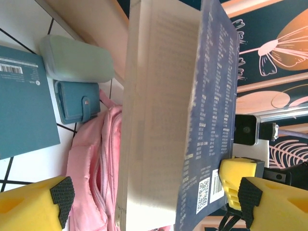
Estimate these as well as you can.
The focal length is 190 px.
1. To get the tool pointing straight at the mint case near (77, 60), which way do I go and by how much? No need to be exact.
140 mm left, 11 mm up
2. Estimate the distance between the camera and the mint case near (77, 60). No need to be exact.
342 mm
